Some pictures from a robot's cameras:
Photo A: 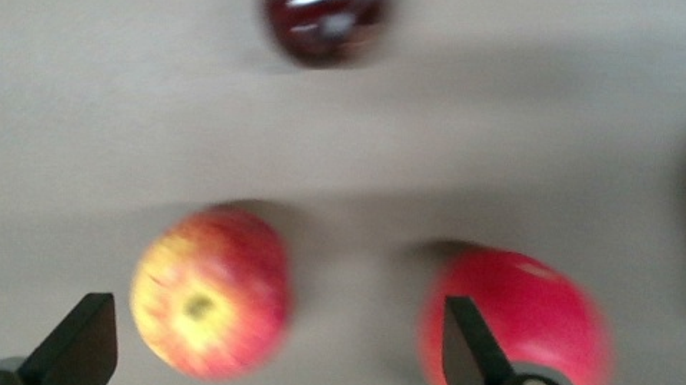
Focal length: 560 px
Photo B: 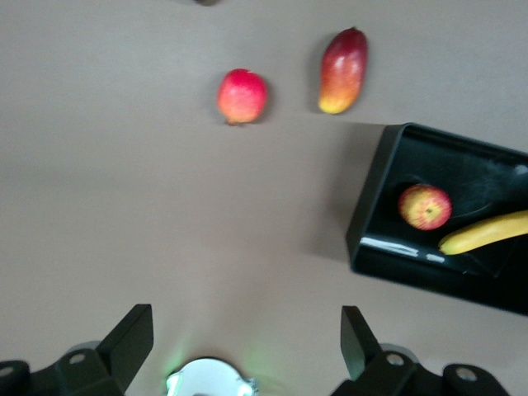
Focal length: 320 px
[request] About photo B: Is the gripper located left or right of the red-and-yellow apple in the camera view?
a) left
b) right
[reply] a
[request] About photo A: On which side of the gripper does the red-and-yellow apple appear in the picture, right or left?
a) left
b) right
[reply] a
